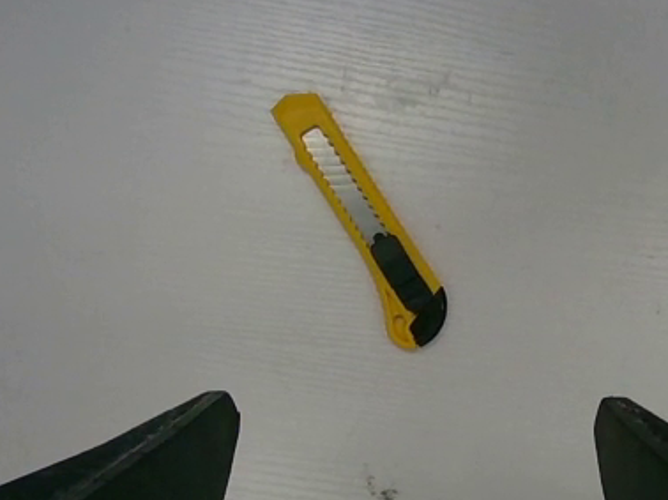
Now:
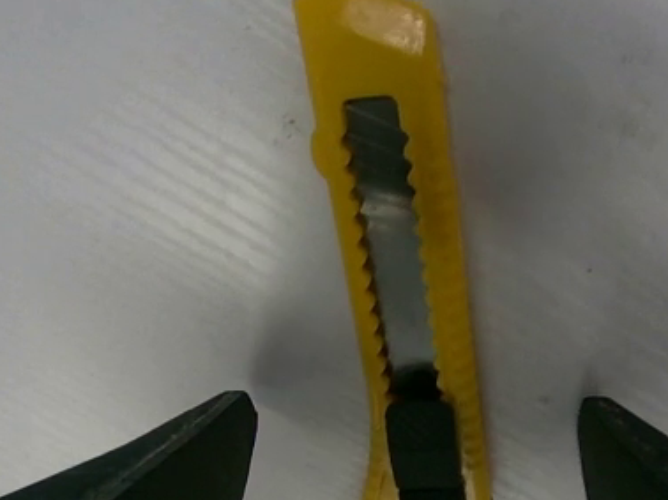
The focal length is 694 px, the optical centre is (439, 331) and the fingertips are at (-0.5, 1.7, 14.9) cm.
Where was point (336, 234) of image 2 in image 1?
[320, 192]
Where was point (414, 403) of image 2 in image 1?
[380, 243]
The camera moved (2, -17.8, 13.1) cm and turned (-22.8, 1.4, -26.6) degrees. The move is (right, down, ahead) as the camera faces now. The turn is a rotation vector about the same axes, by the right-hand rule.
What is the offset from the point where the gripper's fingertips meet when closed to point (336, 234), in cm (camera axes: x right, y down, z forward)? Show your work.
Same point in image 1: (320, 192)
Lens distortion: small
Without the rotation = (320, 192) rotated by (22.8, -1.4, 26.6) degrees = (440, -185)
Shift in y = -185 − 234 = -419 px
Pixels from centre = -185 − 331 = -516 px
Depth = (focal length × move down − pixels from centre × move ahead) ÷ shift = (694 × (-17.8) − (-516) × 13.1) ÷ (-419) = (-12353.2 − (-6759.6)) ÷ (-419) = -5593.6 ÷ (-419) = 13.3 cm
Right of the camera = (x − centre x) × depth ÷ focal length = (336 − 439) × 13.3 ÷ 694 = -2.0 cm
Down from the camera = (y − centre y) × depth ÷ focal length = (234 − 331) × 13.3 ÷ 694 = -1.9 cm
Offset = (right, down, depth) − fingertips = (-2.0, -1.9, 13.3) − (-0.5, 1.7, 14.9) = (-1.5, -3.6, -1.6) cm
Between the fingers? no
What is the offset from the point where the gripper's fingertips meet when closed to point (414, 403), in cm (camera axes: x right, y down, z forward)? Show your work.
Same point in image 1: (380, 243)
Lens distortion: small
Without the rotation = (380, 243) rotated by (22.8, -1.4, 26.6) degrees = (476, -85)
Shift in y = -85 − 403 = -488 px
Pixels from centre = -85 − 331 = -416 px
Depth = (focal length × move down − pixels from centre × move ahead) ÷ shift = (694 × (-17.8) − (-416) × 13.1) ÷ (-488) = (-12353.2 − (-5449.6)) ÷ (-488) = -6903.6 ÷ (-488) = 14.1 cm
Right of the camera = (x − centre x) × depth ÷ focal length = (414 − 439) × 14.1 ÷ 694 = -0.5 cm
Down from the camera = (y − centre y) × depth ÷ focal length = (403 − 331) × 14.1 ÷ 694 = 1.5 cm
Offset = (right, down, depth) − fingertips = (-0.5, 1.5, 14.1) − (-0.5, 1.7, 14.9) = (0.0, -0.2, -0.8) cm
Between the fingers? yes
